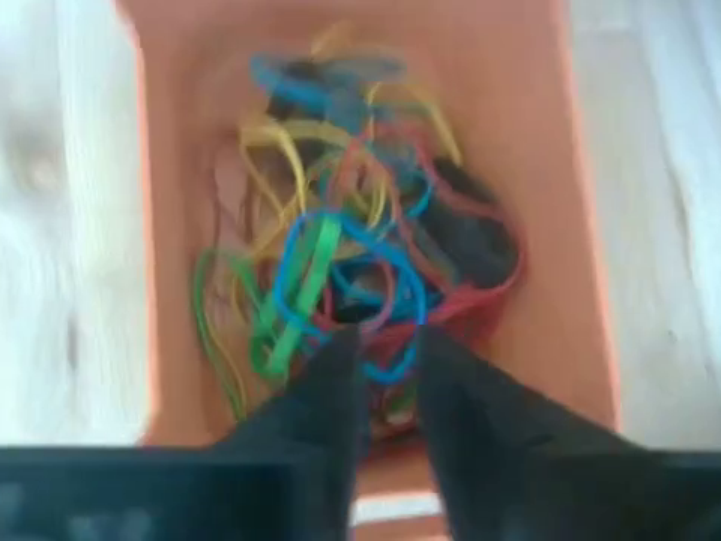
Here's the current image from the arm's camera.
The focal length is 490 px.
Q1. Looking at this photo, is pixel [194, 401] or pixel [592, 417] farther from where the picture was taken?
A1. Pixel [194, 401].

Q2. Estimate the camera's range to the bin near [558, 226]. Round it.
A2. 0.17 m.

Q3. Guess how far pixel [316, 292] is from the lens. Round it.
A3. 0.18 m.

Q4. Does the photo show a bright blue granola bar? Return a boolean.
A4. False

